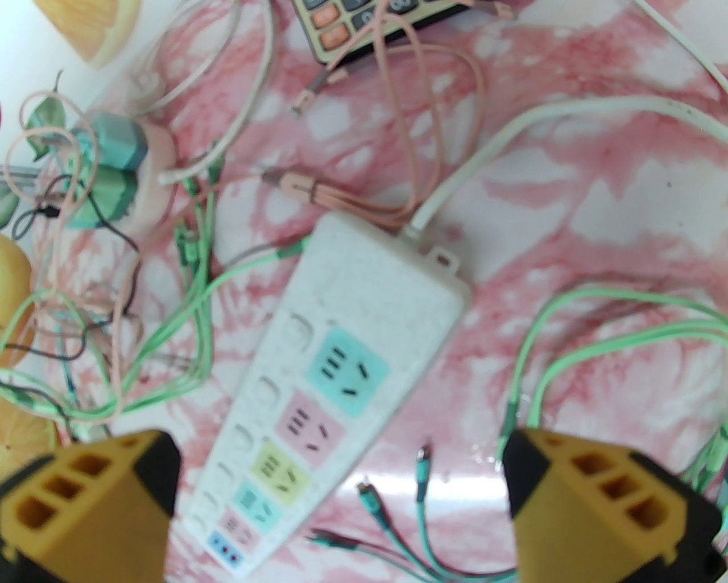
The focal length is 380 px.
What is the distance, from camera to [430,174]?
181 millimetres

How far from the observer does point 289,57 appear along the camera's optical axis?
8.72 inches

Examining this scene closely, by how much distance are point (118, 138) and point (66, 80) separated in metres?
0.30

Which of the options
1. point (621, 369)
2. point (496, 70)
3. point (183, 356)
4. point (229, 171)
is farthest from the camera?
point (183, 356)

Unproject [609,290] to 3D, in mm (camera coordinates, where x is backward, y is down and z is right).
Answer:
(-136, 6, 120)

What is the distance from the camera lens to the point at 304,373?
0.18m

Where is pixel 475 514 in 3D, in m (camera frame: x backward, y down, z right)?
(-0.170, 0.134, 0.075)

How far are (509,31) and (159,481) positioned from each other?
0.24 meters

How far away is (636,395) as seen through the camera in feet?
0.43

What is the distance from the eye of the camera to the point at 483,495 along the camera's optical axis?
16.9cm

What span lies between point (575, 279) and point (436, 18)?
15.2 centimetres

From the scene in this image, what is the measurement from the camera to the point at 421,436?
18.7 cm

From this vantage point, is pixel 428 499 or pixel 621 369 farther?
pixel 428 499

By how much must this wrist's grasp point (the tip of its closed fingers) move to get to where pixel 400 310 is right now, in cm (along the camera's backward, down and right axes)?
(-7.0, -3.5, 2.3)

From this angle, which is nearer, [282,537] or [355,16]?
[355,16]

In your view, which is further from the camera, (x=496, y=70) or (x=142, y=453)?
(x=496, y=70)

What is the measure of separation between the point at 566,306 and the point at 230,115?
244 mm

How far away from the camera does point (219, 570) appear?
289mm

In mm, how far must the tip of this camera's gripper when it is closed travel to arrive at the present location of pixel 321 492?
118

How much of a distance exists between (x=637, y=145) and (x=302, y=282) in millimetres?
181

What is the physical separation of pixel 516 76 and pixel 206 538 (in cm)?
38.8

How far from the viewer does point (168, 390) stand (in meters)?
0.28

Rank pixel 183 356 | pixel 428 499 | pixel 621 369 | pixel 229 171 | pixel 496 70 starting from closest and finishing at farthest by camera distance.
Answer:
pixel 621 369 < pixel 496 70 < pixel 428 499 < pixel 229 171 < pixel 183 356

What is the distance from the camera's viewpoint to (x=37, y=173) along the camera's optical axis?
0.56 meters

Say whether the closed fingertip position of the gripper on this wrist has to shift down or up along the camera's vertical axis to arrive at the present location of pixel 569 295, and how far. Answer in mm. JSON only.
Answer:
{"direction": "up", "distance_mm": 40}

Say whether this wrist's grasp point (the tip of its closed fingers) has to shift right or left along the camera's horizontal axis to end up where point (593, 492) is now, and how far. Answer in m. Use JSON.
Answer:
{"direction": "right", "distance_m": 0.047}

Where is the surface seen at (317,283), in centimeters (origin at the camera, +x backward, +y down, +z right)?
(-17.9, 0.3, -1.1)
